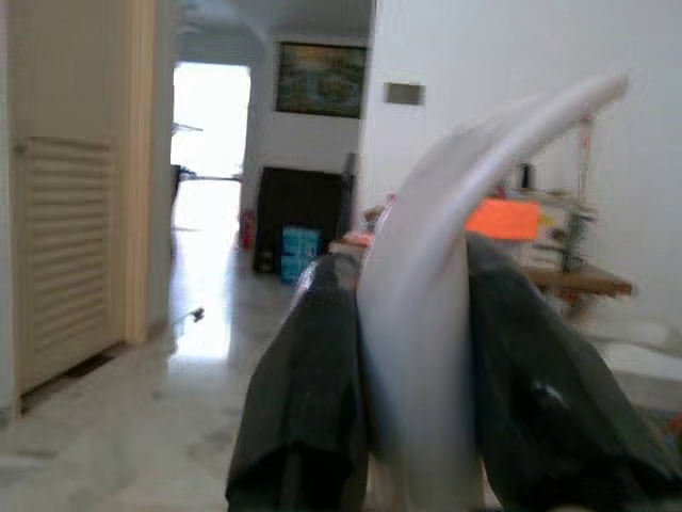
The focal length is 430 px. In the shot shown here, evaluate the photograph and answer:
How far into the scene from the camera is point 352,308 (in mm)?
71

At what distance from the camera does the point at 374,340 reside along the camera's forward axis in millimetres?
67

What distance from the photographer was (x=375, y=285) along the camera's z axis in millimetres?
68

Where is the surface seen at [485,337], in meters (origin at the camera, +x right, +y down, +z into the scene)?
(0.021, 0.013, 0.063)

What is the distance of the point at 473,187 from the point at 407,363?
0.028m

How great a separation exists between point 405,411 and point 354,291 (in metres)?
0.021

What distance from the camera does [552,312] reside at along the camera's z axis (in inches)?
2.53

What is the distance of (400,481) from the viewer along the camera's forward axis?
0.072 meters

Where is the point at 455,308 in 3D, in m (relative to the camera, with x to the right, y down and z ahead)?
(0.017, 0.009, 0.065)

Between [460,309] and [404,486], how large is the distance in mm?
32

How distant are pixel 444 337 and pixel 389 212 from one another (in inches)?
0.89

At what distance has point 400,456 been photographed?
0.070 m

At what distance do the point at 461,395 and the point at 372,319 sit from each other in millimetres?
18

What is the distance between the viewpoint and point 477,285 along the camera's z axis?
69 millimetres

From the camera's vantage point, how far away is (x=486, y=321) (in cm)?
6.4

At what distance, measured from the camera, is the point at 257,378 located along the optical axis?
0.214ft

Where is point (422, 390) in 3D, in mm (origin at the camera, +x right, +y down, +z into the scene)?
(12, 21, 66)
